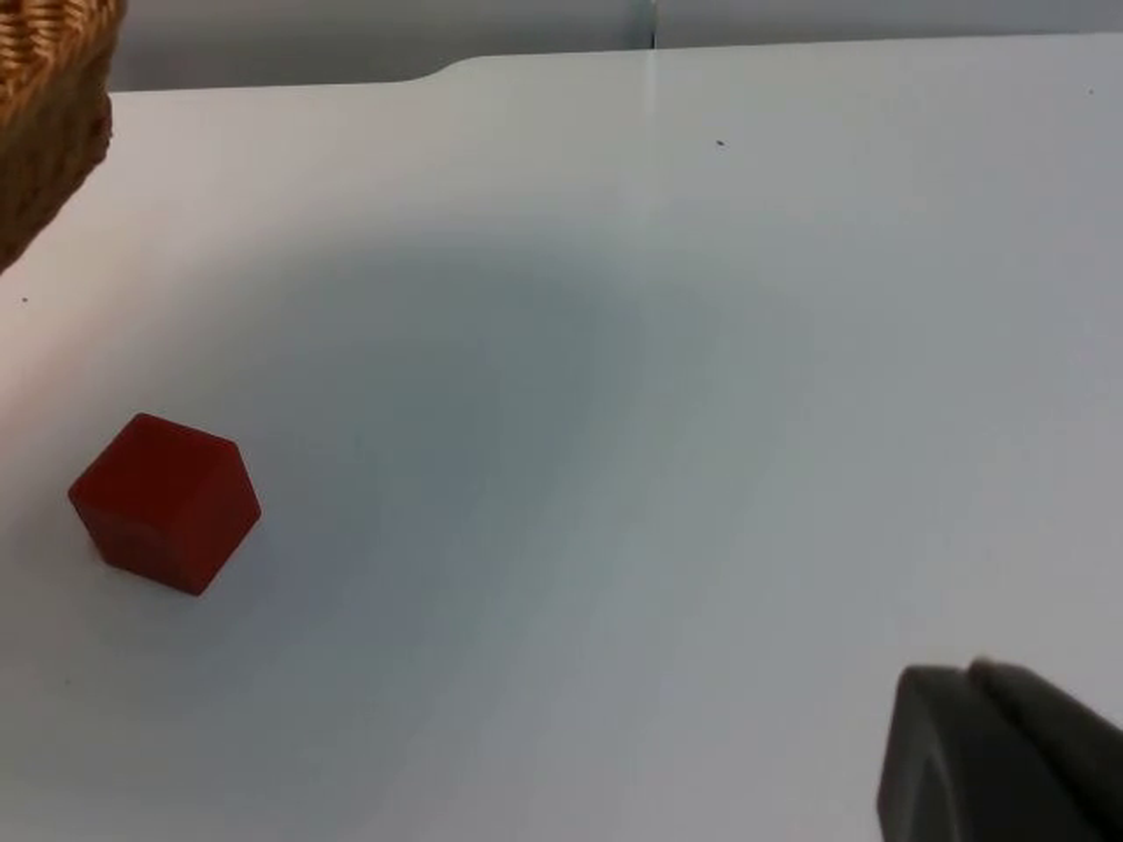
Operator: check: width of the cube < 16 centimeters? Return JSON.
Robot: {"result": true}
